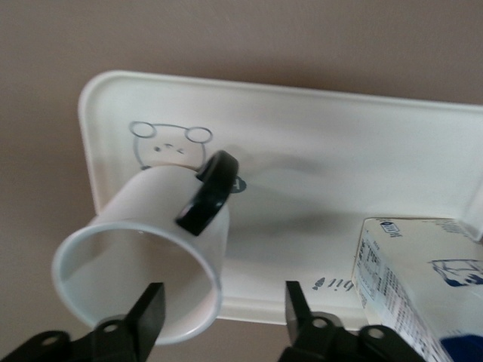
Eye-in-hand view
the cup located at column 139, row 243 offset from gripper (L/R): left 76mm
TCP advance needed to reach the tray located at column 330, row 160: 64mm
shift to point the fingers at the carton located at column 418, row 273: right 119mm, up 5mm
tool-frame planar gripper move to the tray located at column 330, row 160: right 76mm, up 75mm
the carton located at column 418, row 273 ahead of fingertips along the gripper's pointing direction: 18mm
forward gripper travel left to the cup located at column 139, row 243: 78mm
